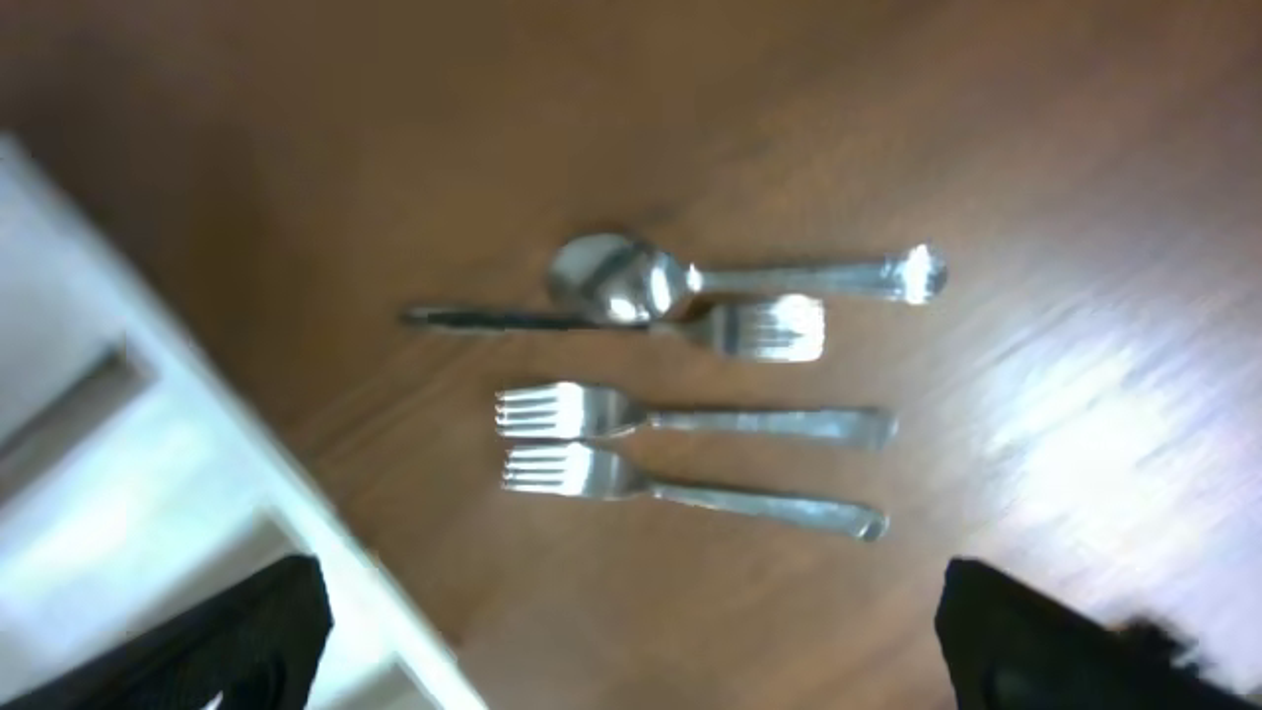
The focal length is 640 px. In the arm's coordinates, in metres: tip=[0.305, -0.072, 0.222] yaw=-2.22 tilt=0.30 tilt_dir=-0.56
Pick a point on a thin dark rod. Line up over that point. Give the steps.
Thin dark rod: at (484, 318)
Spot straight below the gripper: (640, 362)
Offset right in the image ≈ -0.078 m
Offset up in the image ≈ 0.021 m
Image right, in the arm's axes = (cos(yaw), sin(yaw)) = (cos(-2.22), sin(-2.22)) = (-0.605, -0.797)
Image up, in the arm's axes = (-sin(yaw), cos(yaw)) = (0.797, -0.605)
Move = offset right × image right + offset up × image up = -0.078 × (-0.605, -0.797) + 0.021 × (0.797, -0.605) = (0.064, 0.049) m
Target = tip + move = (0.305, -0.072) + (0.064, 0.049) = (0.369, -0.023) m
Distance to move = √(0.064² + 0.049²) = 0.081 m
Lined up before the move (within 0.02 m)? 0.081 ≥ 0.02, so no
